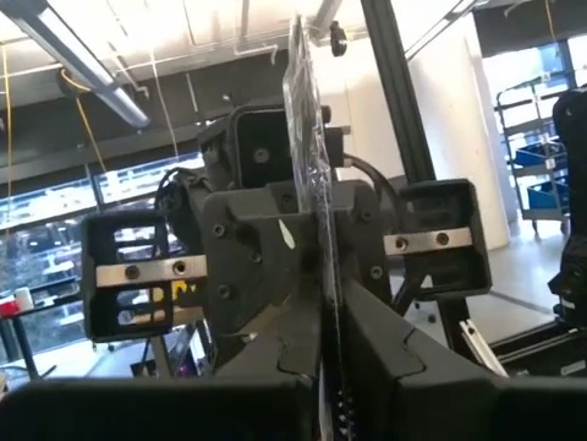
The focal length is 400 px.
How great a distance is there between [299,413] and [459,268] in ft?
0.586

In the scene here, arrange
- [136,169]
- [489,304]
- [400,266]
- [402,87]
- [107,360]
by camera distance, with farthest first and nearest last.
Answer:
[136,169] → [107,360] → [489,304] → [402,87] → [400,266]

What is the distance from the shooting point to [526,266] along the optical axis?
3650 millimetres

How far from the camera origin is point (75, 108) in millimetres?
4299

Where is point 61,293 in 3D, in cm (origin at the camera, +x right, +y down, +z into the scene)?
(-244.8, 77.0, 415.5)

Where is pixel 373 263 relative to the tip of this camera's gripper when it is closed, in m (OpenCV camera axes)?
(0.023, -0.002, 0.058)

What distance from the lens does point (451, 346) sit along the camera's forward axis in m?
0.630

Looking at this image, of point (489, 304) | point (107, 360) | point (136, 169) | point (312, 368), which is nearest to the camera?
point (312, 368)

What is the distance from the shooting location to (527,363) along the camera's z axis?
634 mm

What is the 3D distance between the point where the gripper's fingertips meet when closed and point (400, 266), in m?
0.091

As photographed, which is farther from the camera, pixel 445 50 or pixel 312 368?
pixel 445 50

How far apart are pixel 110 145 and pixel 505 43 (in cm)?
463.0

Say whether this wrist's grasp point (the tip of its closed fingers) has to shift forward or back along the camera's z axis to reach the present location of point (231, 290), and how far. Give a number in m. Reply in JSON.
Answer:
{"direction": "forward", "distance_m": 0.048}

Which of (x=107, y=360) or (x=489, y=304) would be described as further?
(x=107, y=360)

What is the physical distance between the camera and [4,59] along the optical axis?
11.602 ft

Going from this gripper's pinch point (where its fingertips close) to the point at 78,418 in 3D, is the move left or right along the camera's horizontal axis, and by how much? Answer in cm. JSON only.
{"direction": "left", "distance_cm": 2.9}

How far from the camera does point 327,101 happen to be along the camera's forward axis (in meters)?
4.460

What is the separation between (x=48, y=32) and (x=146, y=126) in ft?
7.792

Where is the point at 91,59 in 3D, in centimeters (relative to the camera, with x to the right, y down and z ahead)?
(-130.9, -104.0, 255.5)

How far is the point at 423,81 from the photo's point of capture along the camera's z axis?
4245 millimetres

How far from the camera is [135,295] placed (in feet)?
0.590

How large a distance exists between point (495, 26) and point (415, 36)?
133.6 centimetres

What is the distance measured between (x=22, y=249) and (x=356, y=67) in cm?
409.6

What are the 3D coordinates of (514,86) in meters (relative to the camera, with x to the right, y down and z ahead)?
(2.551, -1.547, 4.541)

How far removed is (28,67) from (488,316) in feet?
14.995

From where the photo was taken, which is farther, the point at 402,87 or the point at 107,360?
the point at 107,360

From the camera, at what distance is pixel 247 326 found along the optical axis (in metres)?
0.151
